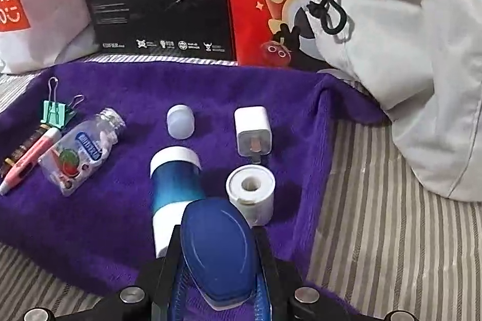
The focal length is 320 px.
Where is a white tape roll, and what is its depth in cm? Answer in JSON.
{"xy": [251, 185], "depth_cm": 19.9}
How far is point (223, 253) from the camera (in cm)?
9.5
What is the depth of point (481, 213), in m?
0.180
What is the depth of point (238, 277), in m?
0.090
